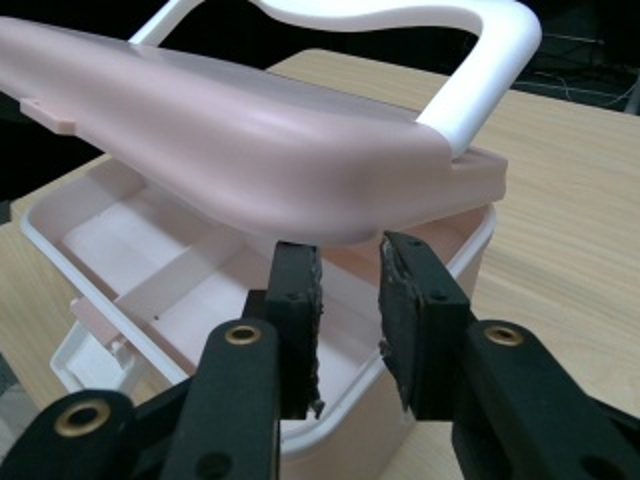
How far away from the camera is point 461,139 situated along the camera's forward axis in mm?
134

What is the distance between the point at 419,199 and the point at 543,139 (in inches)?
16.71

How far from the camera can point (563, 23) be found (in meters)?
1.972

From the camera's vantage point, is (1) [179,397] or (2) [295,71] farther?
(2) [295,71]

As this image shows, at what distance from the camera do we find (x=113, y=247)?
0.250 meters

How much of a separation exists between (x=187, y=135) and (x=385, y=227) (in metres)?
0.055

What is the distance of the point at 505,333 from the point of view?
0.235 feet

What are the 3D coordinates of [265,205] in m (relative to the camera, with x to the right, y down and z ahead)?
(-0.012, -0.008, 0.095)

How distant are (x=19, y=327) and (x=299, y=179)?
36.0 centimetres

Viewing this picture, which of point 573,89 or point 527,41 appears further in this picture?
point 573,89

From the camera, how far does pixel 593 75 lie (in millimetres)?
1876

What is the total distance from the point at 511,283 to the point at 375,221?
273 mm

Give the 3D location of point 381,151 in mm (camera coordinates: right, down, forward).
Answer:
(13, -19, 94)

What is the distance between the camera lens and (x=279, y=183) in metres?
0.093

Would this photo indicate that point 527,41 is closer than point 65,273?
Yes

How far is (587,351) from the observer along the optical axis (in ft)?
0.943

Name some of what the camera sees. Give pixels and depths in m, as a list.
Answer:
- lid (219, 129): 0.098 m

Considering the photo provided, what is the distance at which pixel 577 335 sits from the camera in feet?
0.972
